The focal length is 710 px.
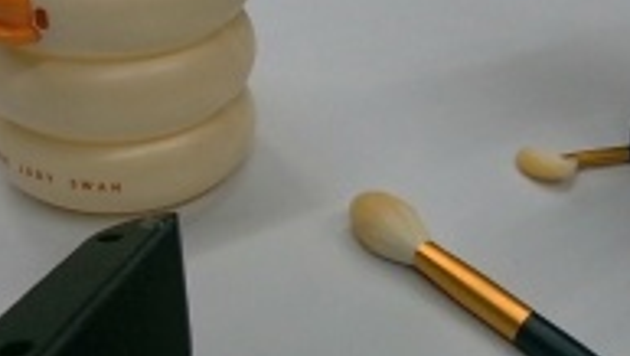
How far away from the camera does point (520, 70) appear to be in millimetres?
395

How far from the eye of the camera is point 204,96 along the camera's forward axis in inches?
10.12

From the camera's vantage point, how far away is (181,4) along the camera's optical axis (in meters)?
0.232

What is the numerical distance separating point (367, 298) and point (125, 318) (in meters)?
0.172

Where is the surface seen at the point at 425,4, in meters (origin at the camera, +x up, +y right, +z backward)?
(0.112, 0.073, -0.459)

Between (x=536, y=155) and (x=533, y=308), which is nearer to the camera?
(x=533, y=308)

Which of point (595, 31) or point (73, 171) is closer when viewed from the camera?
point (73, 171)

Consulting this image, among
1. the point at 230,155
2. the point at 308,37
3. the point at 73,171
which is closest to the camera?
the point at 73,171

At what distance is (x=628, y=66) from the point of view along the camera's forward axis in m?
0.405

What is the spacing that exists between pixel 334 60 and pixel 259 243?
154 mm

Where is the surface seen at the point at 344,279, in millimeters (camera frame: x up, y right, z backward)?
(-37, 11, -256)

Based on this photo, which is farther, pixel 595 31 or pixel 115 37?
pixel 595 31

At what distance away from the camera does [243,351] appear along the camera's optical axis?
0.748 feet

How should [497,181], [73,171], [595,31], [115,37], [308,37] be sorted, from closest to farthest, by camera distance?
[115,37] → [73,171] → [497,181] → [308,37] → [595,31]

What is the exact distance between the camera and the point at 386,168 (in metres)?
0.313

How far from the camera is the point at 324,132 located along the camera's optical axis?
0.333 meters

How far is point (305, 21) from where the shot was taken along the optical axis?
16.90 inches

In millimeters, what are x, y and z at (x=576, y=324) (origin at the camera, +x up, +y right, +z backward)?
(-52, 93, -242)

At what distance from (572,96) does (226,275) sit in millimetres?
224

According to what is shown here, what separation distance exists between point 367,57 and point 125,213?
0.176 metres

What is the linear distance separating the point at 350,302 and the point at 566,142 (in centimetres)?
15.5

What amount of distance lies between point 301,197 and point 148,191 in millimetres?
62

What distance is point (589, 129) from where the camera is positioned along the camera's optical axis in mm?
347
